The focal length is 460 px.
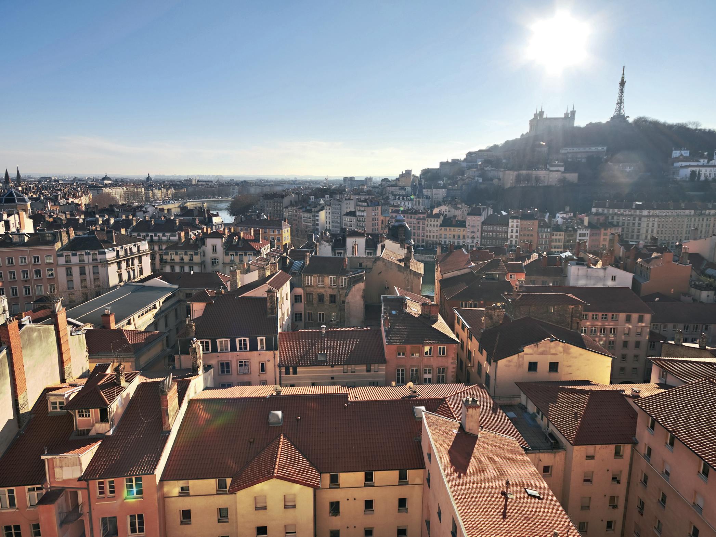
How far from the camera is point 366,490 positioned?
20.2 m

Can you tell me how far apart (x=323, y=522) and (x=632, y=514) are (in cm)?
1490

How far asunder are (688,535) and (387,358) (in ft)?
58.0

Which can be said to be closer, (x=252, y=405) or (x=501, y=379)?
(x=252, y=405)

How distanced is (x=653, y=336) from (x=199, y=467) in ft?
149

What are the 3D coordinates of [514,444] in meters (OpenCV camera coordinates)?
(6.74, 7.61, 19.94)

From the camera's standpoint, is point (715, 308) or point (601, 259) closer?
point (715, 308)

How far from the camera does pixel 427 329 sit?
3239 cm

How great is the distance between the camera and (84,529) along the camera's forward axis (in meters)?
19.9

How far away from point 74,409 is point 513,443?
18731 millimetres

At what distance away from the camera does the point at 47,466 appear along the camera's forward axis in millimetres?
18041

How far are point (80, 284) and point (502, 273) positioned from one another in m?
52.8

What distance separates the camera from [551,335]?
30008 mm

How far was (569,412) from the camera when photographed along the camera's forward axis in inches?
933

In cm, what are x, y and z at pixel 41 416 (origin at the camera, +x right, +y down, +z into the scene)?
(-1411, 662, 2041)

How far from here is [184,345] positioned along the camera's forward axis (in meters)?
31.7

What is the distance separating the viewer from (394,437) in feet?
69.4

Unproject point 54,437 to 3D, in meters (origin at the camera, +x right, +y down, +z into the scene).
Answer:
(-13.00, 7.23, 19.58)

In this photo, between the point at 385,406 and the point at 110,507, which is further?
the point at 385,406

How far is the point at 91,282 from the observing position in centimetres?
5806

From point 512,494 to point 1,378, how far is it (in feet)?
68.1

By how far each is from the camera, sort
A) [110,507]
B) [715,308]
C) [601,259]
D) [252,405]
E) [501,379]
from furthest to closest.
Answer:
[601,259]
[715,308]
[501,379]
[252,405]
[110,507]

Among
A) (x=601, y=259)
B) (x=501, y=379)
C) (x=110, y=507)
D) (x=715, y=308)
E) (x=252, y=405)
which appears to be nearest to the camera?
(x=110, y=507)
